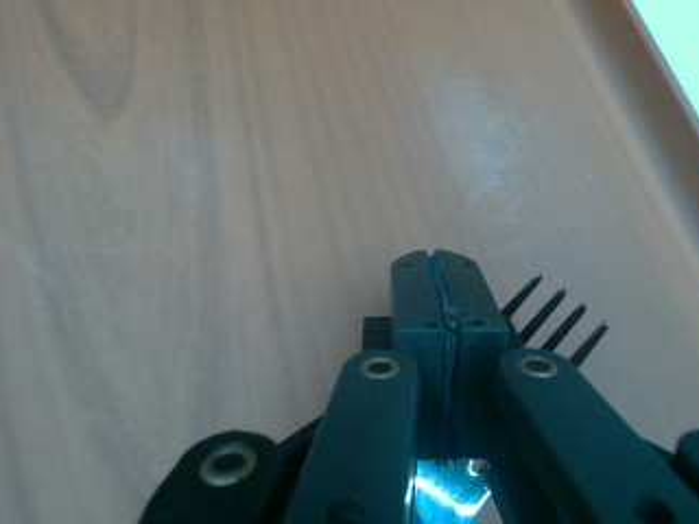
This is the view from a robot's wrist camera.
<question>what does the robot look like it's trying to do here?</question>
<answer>handling a piece of cutlery</answer>
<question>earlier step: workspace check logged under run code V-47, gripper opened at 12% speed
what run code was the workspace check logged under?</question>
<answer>it was logged under run code V-47.</answer>
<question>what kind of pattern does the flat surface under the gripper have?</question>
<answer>wood grain streaks</answer>
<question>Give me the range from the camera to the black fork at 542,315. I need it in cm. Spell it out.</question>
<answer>Eleven centimetres</answer>
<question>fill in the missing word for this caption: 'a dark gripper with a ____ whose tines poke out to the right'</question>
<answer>fork</answer>
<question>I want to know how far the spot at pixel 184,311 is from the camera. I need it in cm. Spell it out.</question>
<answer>Eleven centimetres</answer>
